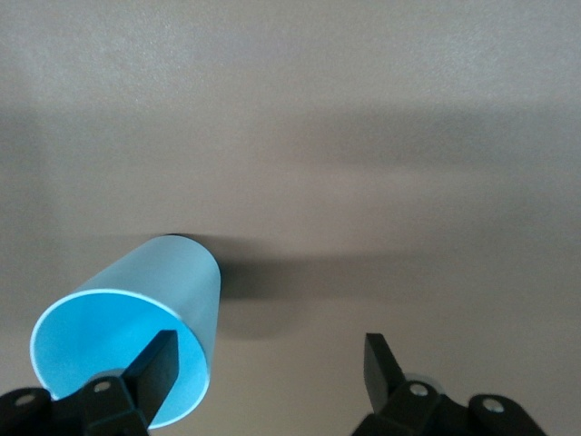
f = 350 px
Question: Distance, please: fingertips to the blue cup at (136, 337). Use meters. Round it. Format: JSON
Answer: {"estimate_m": 0.09}

